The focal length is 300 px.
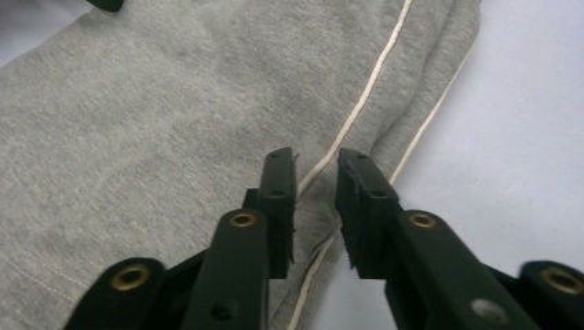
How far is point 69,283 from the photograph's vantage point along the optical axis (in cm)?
10.8

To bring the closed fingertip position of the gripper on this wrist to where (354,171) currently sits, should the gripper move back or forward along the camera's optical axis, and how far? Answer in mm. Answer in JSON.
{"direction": "back", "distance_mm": 24}

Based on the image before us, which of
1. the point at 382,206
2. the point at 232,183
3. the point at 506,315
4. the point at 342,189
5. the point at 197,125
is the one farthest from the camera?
the point at 197,125

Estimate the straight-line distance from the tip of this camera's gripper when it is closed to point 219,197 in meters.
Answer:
0.042

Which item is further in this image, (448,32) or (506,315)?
(448,32)

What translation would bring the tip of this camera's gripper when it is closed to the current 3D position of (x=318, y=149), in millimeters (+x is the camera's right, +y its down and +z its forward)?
(3, -13, 13)

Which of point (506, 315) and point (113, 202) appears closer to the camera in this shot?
point (506, 315)

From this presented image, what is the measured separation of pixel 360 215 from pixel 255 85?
0.106 m

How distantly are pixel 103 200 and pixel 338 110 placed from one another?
11.1cm

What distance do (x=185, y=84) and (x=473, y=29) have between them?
16.2 centimetres

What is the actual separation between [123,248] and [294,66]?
11.5cm

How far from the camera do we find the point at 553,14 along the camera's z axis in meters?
0.171

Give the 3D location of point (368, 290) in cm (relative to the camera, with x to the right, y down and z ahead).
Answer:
(3.1, 5.1, 12.0)

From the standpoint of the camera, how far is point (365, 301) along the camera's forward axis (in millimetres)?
118

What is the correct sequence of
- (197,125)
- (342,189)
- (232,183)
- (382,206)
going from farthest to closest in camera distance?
(197,125) → (232,183) → (342,189) → (382,206)

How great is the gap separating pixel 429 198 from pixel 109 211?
0.139 m

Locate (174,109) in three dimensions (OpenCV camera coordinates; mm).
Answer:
(-64, -30, 162)

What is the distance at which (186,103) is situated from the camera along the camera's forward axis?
0.162 m

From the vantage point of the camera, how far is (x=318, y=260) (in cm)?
10.5

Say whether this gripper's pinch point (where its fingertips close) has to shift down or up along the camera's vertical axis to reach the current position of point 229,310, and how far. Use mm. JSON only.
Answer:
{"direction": "down", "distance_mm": 17}

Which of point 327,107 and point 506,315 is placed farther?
point 327,107

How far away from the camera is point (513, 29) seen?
169mm

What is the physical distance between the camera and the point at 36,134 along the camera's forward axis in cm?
16.4

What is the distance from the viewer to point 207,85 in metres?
0.166

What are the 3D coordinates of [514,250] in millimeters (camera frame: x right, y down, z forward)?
(91, 35, 121)

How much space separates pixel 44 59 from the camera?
189 millimetres

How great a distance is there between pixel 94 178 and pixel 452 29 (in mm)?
199
